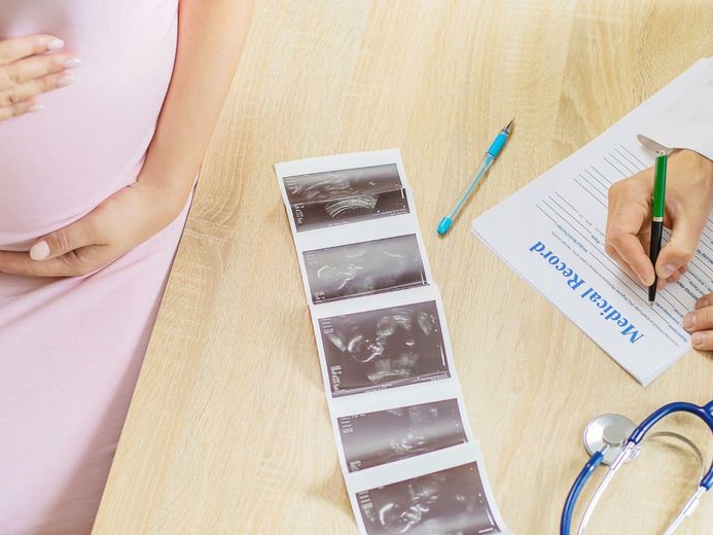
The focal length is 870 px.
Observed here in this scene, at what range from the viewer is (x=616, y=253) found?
1.08 m

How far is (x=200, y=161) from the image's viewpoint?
1.08 meters

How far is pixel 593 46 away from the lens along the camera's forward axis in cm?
121

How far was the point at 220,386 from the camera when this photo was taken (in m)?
0.97

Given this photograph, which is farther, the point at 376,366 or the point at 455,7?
the point at 455,7

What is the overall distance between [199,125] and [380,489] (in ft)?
1.58

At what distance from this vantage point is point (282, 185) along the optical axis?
3.57ft

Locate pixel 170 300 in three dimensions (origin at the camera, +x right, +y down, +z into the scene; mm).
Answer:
(-219, 39, 1013)

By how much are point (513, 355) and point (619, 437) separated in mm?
146

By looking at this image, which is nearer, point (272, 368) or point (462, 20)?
point (272, 368)

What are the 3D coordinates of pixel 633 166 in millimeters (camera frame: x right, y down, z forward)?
(360, -132, 1143)

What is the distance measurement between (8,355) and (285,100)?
1.59ft

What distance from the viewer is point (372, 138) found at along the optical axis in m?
1.13

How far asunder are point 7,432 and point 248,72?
22.1 inches

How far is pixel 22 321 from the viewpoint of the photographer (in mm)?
1084

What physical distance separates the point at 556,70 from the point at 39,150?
683mm

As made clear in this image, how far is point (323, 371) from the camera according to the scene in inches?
38.9

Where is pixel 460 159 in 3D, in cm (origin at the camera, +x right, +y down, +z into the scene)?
(13, -14, 112)

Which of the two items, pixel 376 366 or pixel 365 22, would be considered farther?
pixel 365 22

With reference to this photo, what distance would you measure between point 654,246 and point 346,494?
1.55 feet

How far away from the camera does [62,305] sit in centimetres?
109
